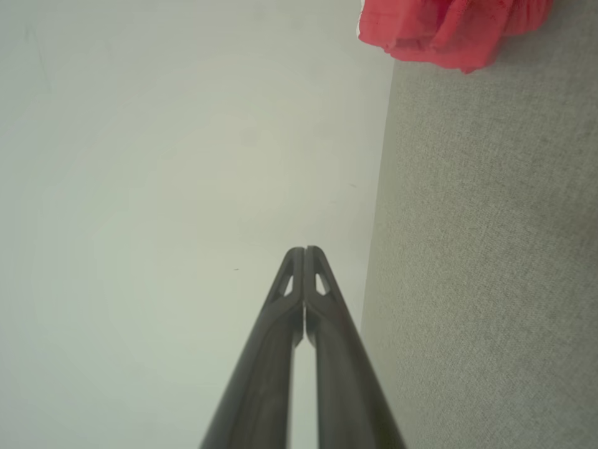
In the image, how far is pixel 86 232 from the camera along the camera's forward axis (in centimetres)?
50.9

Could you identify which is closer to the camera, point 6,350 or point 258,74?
point 258,74

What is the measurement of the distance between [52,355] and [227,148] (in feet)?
1.672

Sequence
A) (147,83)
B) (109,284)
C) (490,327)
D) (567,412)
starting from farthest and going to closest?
(109,284) → (147,83) → (490,327) → (567,412)

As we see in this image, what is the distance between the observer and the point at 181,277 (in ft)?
1.777

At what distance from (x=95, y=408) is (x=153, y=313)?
25.8 centimetres

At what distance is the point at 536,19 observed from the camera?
5.40 inches

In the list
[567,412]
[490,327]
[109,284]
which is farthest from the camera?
[109,284]

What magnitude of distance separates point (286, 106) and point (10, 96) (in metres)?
0.396

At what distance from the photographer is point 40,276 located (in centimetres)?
52.5

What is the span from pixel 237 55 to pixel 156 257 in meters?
0.341

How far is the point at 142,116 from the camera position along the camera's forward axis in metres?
0.471

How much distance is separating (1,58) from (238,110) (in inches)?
13.02

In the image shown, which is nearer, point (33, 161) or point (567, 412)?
point (567, 412)

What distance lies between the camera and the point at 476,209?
7.85 inches

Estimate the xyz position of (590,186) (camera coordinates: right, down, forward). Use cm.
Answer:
(12.6, -1.7, 12.3)

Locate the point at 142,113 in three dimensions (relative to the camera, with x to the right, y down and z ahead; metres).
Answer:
(-0.228, -0.163, 0.470)

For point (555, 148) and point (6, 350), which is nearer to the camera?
point (555, 148)

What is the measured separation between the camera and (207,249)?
53.4 centimetres

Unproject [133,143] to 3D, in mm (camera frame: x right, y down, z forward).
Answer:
(-248, -121, 479)

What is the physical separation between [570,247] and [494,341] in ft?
0.250

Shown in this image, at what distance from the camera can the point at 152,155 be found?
485 millimetres

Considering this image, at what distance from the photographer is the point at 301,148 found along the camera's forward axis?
503 mm
